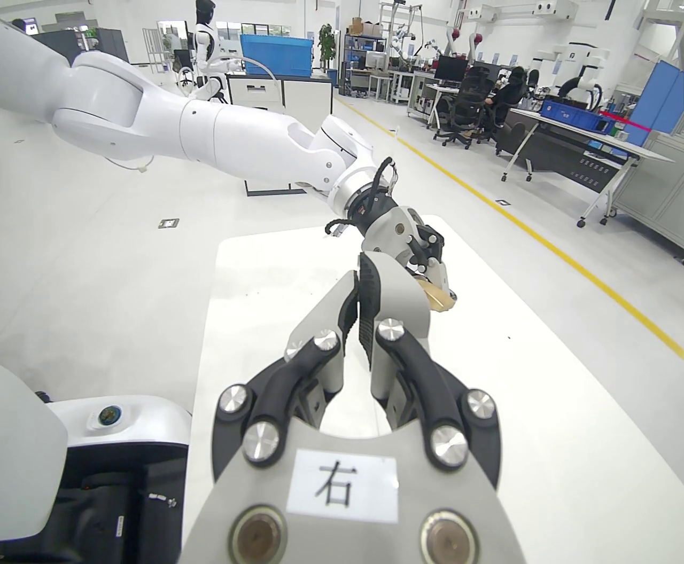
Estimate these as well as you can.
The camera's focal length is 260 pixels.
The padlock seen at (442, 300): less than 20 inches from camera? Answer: yes
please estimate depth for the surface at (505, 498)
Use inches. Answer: 10.6
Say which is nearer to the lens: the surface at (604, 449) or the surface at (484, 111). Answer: surface at (604, 449)
